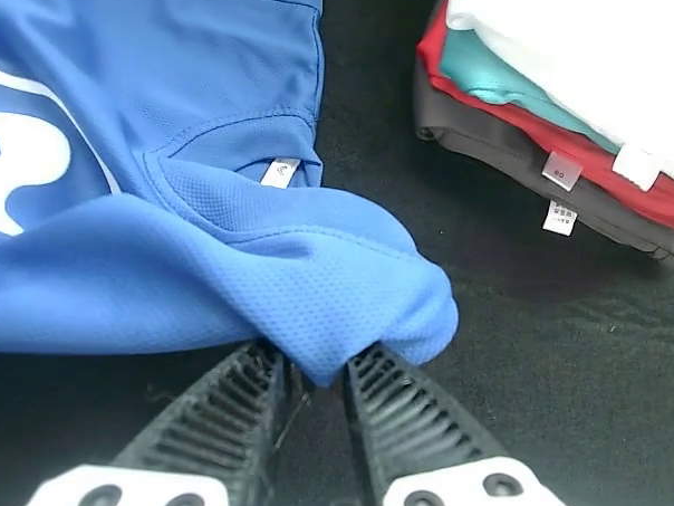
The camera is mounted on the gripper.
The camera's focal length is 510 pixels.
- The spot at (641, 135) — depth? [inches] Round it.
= 7
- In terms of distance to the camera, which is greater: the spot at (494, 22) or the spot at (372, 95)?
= spot at (372, 95)
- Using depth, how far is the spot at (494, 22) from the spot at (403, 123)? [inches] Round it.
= 3
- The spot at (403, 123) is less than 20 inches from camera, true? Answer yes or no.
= Yes.
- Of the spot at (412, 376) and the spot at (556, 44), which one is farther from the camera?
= spot at (556, 44)
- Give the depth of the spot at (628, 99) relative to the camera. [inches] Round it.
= 7
